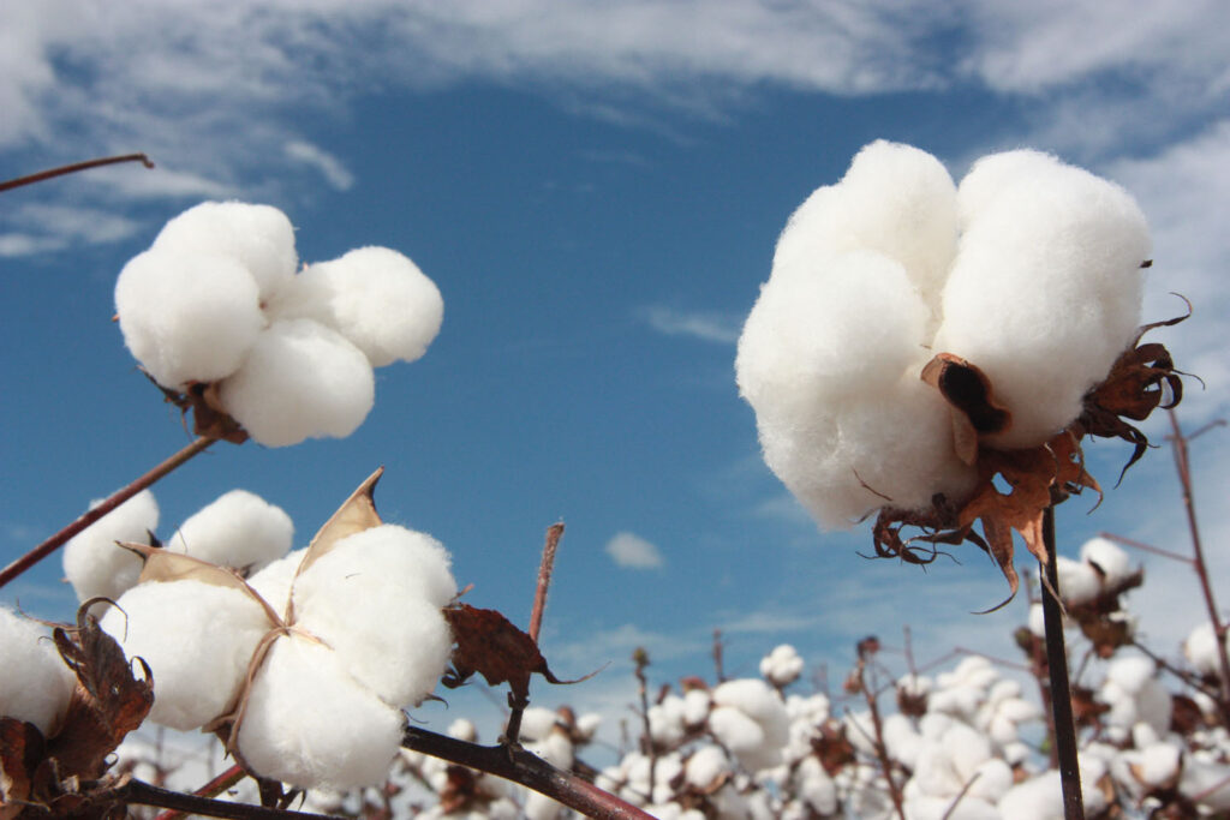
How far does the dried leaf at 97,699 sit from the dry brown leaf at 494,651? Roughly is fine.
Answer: About 0.09 m.
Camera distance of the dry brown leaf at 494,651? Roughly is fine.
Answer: About 0.38 m.
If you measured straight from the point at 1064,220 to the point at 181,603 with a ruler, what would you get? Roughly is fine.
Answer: About 0.23 m.
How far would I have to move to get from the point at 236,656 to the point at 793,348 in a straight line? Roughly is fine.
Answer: About 0.15 m.
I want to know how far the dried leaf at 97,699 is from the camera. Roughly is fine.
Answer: About 0.36 m.
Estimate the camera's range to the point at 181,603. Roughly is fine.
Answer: About 0.39 m.
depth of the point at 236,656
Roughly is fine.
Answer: About 0.39 m.
